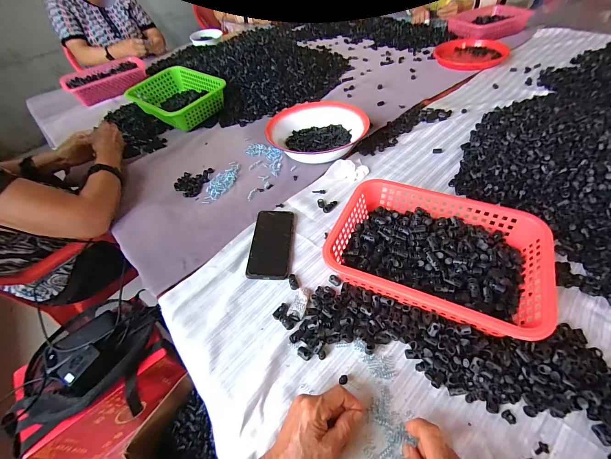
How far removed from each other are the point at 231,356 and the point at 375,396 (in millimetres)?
207

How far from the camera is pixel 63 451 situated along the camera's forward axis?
1.893 feet

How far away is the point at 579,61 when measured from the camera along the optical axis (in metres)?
0.90

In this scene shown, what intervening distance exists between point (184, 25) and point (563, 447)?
271.7 cm

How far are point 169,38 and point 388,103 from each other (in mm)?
1948

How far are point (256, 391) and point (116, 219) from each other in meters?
0.48

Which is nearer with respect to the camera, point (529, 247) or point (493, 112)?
point (529, 247)

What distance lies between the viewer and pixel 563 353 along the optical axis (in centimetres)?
35.3

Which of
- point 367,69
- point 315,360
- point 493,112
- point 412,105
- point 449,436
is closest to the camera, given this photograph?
point 449,436

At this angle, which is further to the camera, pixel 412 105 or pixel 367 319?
pixel 412 105

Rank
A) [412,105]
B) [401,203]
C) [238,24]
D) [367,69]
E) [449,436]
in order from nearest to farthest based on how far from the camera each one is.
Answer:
[449,436] → [401,203] → [412,105] → [367,69] → [238,24]

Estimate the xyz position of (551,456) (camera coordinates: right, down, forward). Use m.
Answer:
(0.271, 0.250, 0.316)

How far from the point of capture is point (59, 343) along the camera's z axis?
0.65 m

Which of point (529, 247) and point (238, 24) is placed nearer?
point (529, 247)

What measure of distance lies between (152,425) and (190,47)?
4.870 ft

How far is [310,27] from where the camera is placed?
4.547ft

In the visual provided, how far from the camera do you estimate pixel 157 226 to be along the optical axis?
0.60 metres

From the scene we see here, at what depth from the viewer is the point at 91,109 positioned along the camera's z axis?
104.7 centimetres

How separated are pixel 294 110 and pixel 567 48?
103.5 centimetres

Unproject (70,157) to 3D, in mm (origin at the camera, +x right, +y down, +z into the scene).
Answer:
(-641, -197, 786)

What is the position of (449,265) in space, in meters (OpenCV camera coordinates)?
(0.220, 0.054, 0.440)

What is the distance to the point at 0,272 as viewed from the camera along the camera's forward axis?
0.55 m

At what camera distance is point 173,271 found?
52.4cm
